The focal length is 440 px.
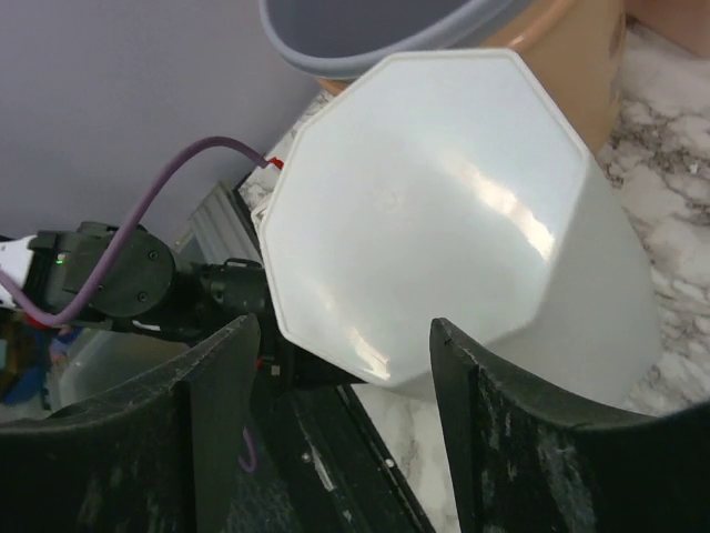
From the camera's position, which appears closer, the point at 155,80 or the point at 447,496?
the point at 447,496

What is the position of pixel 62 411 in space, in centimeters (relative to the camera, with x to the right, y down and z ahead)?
(-5.1, 2.4, 7.4)

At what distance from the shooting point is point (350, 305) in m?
0.194

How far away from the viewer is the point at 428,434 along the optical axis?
45.1 cm

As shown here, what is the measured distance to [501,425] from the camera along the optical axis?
0.247ft

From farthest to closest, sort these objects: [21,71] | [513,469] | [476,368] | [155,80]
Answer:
1. [155,80]
2. [21,71]
3. [476,368]
4. [513,469]

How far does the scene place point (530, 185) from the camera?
165 millimetres

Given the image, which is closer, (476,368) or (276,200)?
(476,368)

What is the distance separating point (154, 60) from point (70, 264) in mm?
414

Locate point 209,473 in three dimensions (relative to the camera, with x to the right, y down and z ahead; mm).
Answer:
(-35, 48, 102)

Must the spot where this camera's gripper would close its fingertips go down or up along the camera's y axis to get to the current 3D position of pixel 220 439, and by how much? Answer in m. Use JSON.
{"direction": "down", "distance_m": 0.024}

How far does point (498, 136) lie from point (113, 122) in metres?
0.605

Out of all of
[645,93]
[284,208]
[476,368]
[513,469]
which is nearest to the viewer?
[513,469]

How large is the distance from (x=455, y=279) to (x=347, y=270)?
5.1cm

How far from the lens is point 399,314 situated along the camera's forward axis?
18.1 centimetres

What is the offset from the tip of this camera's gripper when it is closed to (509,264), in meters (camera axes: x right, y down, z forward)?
(0.062, -0.021, 0.012)

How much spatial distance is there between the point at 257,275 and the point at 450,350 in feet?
0.846

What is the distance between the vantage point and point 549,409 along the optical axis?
0.070 metres

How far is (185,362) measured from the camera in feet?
0.335

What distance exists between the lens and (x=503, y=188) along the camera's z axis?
0.171 m

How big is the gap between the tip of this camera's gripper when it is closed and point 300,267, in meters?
0.072

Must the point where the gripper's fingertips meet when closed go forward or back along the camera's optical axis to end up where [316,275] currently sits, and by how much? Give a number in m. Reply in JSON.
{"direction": "forward", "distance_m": 0.059}

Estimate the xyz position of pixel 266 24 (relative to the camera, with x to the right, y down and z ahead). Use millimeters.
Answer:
(-64, -172, 303)

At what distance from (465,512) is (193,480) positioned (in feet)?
0.203

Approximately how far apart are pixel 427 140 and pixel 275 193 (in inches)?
3.54

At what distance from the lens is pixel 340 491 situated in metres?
0.488
